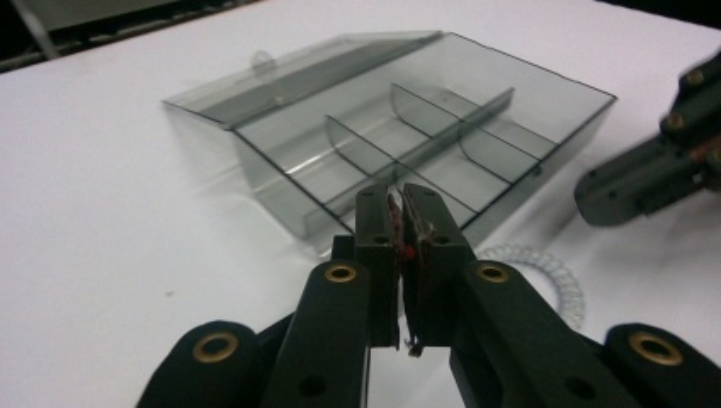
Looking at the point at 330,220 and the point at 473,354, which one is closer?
the point at 473,354

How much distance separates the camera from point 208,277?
181 mm

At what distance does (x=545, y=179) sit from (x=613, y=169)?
0.043 meters

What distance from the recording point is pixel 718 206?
215 mm

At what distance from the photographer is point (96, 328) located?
0.162 m

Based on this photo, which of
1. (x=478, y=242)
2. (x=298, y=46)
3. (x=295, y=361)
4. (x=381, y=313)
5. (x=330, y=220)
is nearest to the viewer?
(x=295, y=361)

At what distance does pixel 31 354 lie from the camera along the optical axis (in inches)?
6.09

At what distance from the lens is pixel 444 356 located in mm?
155

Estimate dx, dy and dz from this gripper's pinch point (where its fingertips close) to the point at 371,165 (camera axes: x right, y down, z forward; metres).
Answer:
(-0.003, -0.031, 0.108)

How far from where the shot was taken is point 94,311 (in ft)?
0.551

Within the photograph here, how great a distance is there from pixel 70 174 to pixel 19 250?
0.195ft

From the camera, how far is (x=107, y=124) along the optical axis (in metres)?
0.269

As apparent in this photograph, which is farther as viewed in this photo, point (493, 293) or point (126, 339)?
point (126, 339)

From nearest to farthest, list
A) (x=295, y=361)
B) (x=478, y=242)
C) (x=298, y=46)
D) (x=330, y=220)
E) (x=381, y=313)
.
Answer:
(x=295, y=361), (x=381, y=313), (x=330, y=220), (x=478, y=242), (x=298, y=46)

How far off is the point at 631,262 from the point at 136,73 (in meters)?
0.387

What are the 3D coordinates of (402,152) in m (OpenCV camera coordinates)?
(0.027, -0.035, 0.245)

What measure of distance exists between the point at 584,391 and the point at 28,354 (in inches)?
8.03

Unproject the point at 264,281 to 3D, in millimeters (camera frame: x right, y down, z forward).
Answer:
(-47, 37, 179)

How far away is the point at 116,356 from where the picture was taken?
0.154 meters

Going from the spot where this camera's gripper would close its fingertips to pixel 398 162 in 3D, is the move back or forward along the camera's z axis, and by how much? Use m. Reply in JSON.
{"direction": "forward", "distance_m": 0.087}

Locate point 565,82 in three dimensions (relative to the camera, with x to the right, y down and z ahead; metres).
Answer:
(0.127, -0.076, 0.227)

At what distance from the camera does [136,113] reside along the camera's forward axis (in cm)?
27.9

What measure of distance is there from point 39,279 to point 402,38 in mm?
345

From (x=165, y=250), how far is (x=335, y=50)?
24.6 cm

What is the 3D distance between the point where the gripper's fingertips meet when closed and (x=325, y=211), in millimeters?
43

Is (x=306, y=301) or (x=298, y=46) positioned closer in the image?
(x=306, y=301)

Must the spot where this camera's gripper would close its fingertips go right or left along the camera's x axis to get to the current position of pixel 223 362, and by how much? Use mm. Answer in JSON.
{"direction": "left", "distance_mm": 30}
